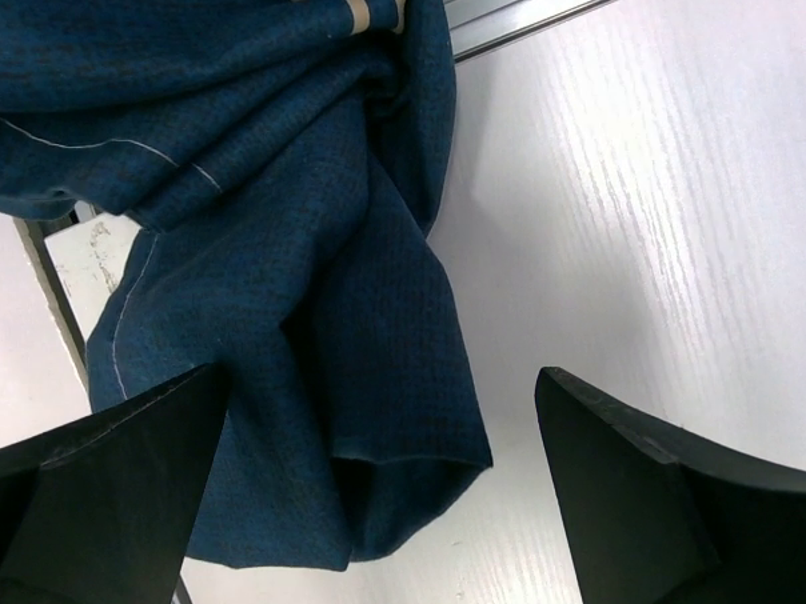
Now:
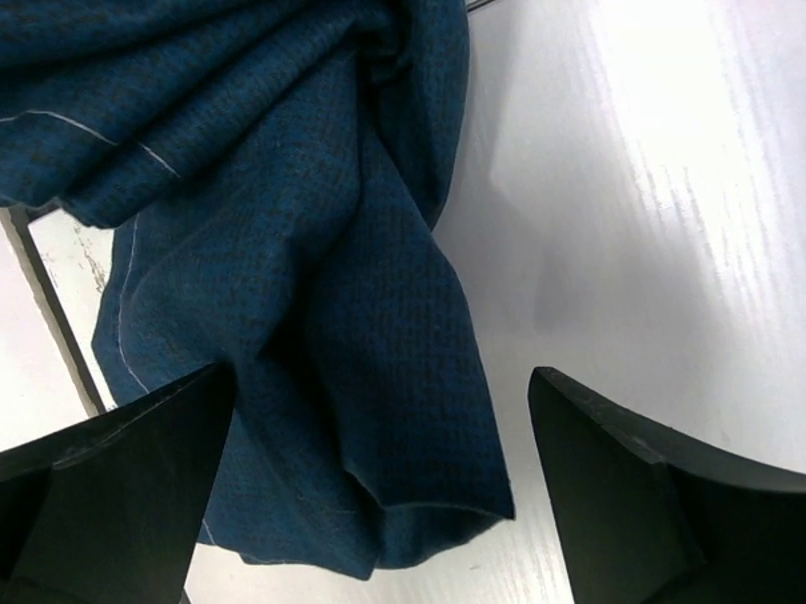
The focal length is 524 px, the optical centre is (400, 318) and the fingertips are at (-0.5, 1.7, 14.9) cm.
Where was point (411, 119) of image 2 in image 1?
[406, 151]
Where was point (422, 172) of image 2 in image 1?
[415, 196]
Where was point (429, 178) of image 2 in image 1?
[421, 199]
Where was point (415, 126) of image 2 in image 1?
[410, 156]
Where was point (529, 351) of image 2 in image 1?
[502, 343]
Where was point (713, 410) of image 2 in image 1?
[655, 392]
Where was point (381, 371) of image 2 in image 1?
[381, 344]
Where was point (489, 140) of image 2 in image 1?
[469, 171]
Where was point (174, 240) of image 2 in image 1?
[197, 244]
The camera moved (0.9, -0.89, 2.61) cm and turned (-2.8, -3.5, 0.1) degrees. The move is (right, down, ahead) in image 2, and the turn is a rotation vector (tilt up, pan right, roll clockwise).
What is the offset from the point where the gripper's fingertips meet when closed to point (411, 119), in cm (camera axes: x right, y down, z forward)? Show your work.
Same point in image 1: (406, 151)
Lens distortion: small
Without the rotation = (406, 151) rotated by (2.8, 3.5, -0.1) degrees = (438, 122)
Parallax in x = 438 - 411 = 27 px
Pixels from centre = 438 - 400 = 38 px
Depth = (focal length * move right - pixels from centre * move ahead) / parallax = (524 * 0.9 - 38 * 2.61) / 27 = (471.6 - 99.18) / 27 = 372.42 / 27 = 13.8 cm
Right of the camera = (x - centre x) * depth / focal length = (411 - 400) * 13.8 / 524 = 0.3 cm
Down from the camera = (y - centre y) * depth / focal length = (119 - 318) * 13.8 / 524 = -5.2 cm
From the fingertips = (right, down, depth) - fingertips = (0.3, -5.2, 13.8) - (-0.5, 1.7, 14.9) = (0.8, -6.9, -1.1) cm
Would the fingertips close on that exact spot? no
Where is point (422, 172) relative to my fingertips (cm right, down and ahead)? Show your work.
Same point in image 1: (415, 196)
Lens distortion: small
Without the rotation = (415, 196) rotated by (2.8, 3.5, -0.1) degrees = (447, 168)
Parallax in x = 447 - 422 = 25 px
Pixels from centre = 447 - 400 = 47 px
Depth = (focal length * move right - pixels from centre * move ahead) / parallax = (524 * 0.9 - 47 * 2.61) / 25 = (471.6 - 122.67) / 25 = 348.93 / 25 = 14.0 cm
Right of the camera = (x - centre x) * depth / focal length = (422 - 400) * 14.0 / 524 = 0.6 cm
Down from the camera = (y - centre y) * depth / focal length = (172 - 318) * 14.0 / 524 = -3.9 cm
From the fingertips = (right, down, depth) - fingertips = (0.6, -3.9, 14.0) - (-0.5, 1.7, 14.9) = (1.1, -5.6, -0.9) cm
Would the fingertips close on that exact spot? no
